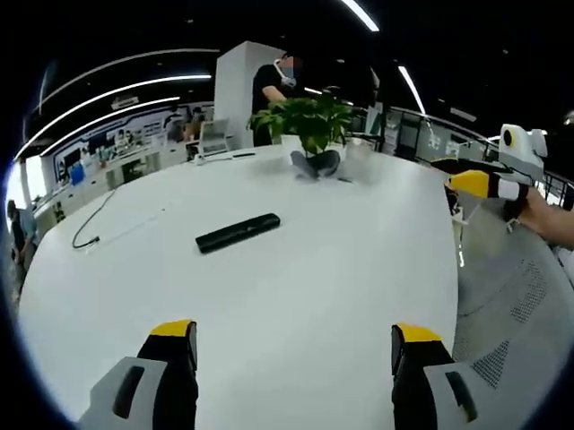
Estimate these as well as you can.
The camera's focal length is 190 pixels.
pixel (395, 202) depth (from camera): 47.8 cm
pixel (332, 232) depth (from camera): 33.2 cm
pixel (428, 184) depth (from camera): 70.3 cm
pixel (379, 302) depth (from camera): 20.6 cm
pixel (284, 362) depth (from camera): 14.5 cm
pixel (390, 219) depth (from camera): 38.6 cm
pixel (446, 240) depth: 32.6 cm
